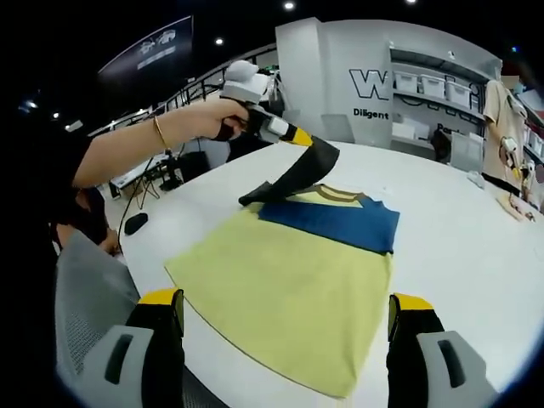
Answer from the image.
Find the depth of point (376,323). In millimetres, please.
The depth is 176 millimetres.
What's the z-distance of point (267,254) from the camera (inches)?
Its depth is about 12.1 inches.
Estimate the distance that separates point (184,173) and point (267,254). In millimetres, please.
roughly 2701 millimetres
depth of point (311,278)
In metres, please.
0.256 metres, roughly.
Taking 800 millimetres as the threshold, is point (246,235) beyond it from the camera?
No
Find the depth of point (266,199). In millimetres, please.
440 millimetres or so.
